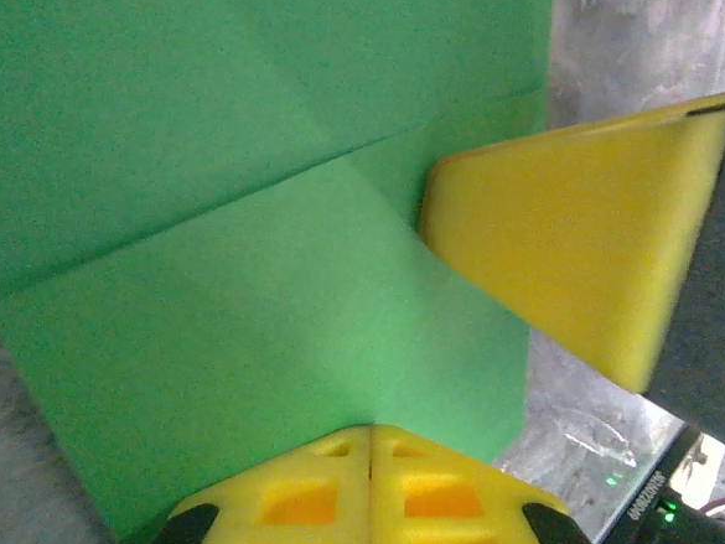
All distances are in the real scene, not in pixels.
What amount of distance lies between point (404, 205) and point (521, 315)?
26 millimetres

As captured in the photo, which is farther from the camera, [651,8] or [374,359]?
[651,8]

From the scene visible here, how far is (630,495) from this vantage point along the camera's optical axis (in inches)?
11.20

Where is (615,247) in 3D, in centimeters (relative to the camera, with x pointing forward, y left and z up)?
(6.0, -3.1, 0.3)

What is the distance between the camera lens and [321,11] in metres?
0.060

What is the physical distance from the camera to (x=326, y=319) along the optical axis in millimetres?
76

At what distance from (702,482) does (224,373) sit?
456 millimetres

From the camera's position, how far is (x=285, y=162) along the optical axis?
63mm

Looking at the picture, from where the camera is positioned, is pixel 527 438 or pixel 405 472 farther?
pixel 527 438

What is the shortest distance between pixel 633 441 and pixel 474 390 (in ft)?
0.599

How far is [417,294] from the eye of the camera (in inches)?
3.53

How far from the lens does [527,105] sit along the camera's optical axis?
0.096 metres

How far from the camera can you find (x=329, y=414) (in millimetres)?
83

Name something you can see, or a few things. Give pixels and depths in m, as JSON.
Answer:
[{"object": "creased paper", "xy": [242, 221], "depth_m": 0.061}]

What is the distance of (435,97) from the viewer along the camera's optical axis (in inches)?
3.08

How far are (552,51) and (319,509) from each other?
0.094 m

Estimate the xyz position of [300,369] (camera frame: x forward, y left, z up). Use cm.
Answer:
(7.5, 1.0, -1.5)

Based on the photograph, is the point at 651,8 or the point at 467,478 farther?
the point at 651,8
